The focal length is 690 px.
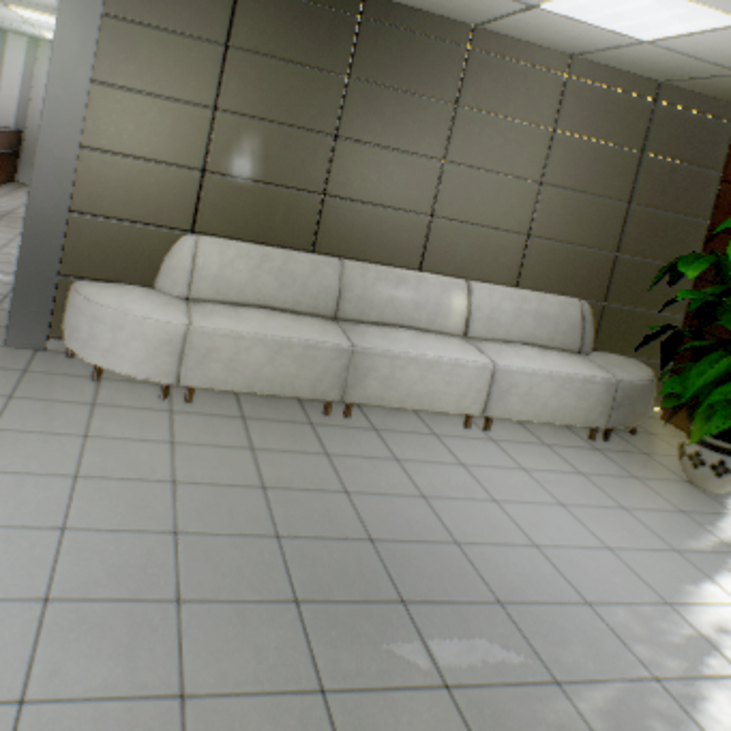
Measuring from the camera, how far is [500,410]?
575 cm

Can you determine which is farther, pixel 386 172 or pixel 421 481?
pixel 386 172

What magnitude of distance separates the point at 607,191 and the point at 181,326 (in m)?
4.17

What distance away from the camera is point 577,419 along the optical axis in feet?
19.7

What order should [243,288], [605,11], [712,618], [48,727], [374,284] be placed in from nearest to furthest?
[48,727] → [712,618] → [605,11] → [243,288] → [374,284]

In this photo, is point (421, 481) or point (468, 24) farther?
point (468, 24)

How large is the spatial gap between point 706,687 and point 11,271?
728 cm

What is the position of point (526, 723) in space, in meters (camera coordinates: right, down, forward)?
(0.60, 1.29, 2.82)

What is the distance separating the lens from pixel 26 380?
4794mm

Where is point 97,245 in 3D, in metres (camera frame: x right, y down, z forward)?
(-2.09, -0.96, 5.26)

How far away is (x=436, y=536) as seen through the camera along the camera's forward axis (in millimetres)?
3987

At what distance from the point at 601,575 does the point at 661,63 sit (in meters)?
4.14

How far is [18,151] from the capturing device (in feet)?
49.7

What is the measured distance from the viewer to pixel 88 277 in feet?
17.5

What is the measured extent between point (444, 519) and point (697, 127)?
4.81 meters

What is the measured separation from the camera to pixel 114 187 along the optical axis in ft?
16.9

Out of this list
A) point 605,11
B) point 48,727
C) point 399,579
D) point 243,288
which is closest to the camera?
point 48,727

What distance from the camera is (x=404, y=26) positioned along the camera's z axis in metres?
5.33

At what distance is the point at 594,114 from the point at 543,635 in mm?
4651

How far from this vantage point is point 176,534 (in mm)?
3461

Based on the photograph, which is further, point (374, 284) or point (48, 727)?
point (374, 284)

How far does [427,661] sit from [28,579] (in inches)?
64.2

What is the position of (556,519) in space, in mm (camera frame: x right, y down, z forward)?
(1191, 917, 4520)
